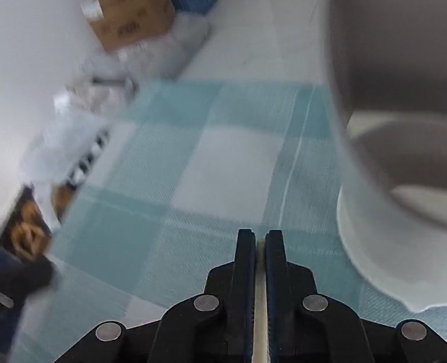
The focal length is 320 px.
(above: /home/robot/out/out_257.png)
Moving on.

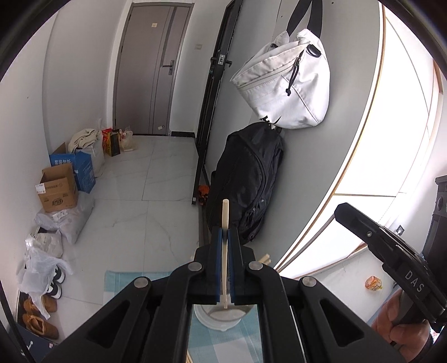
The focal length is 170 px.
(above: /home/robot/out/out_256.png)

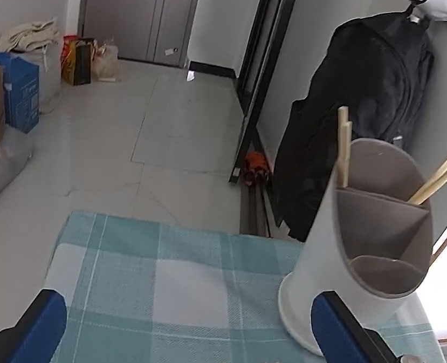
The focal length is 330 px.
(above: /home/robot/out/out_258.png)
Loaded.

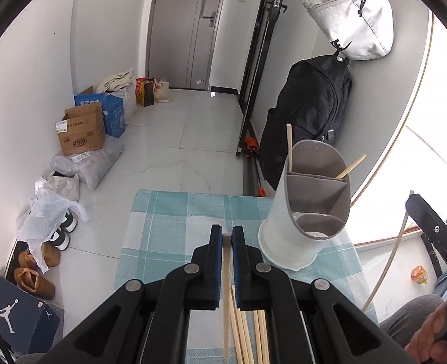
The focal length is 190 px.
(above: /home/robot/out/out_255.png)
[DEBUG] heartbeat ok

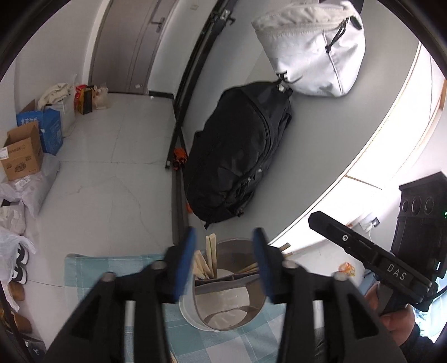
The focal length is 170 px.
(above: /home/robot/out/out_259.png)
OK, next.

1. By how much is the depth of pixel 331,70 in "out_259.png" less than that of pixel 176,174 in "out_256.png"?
1314 millimetres
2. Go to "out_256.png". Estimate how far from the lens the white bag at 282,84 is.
approx. 284 millimetres
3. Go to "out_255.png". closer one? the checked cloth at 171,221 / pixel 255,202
the checked cloth at 171,221
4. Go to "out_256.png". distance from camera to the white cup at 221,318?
approx. 244 millimetres
